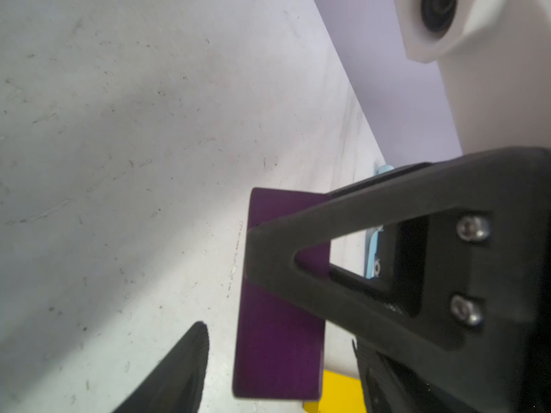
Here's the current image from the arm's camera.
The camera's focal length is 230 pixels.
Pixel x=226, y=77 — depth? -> About 210 mm.
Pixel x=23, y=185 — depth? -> About 115 mm.
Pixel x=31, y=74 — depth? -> About 124 mm.
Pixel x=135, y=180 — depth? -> About 146 mm.
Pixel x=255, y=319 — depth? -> About 78 mm.
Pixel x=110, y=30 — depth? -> About 154 mm.
